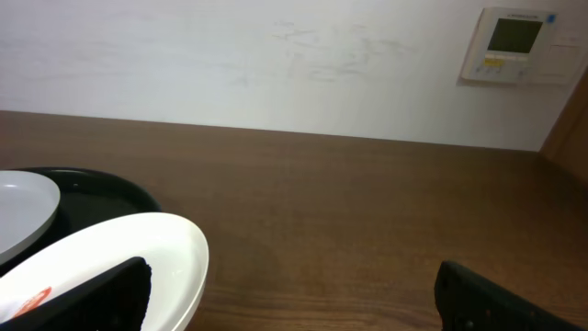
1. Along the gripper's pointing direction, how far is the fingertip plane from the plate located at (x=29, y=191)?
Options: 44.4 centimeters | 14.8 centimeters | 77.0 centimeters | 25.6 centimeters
25.6 centimeters
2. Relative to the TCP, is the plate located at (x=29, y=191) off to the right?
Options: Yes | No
No
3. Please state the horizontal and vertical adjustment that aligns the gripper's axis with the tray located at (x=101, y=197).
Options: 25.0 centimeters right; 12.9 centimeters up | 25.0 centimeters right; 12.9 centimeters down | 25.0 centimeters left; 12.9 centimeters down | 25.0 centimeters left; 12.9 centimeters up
25.0 centimeters left; 12.9 centimeters down
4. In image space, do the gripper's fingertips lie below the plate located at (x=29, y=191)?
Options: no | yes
yes
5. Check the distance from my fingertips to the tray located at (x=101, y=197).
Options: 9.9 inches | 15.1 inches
15.1 inches
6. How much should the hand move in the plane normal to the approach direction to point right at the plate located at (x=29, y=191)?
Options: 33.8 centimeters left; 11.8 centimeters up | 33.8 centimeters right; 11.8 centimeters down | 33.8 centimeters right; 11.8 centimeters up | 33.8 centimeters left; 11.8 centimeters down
33.8 centimeters left; 11.8 centimeters down
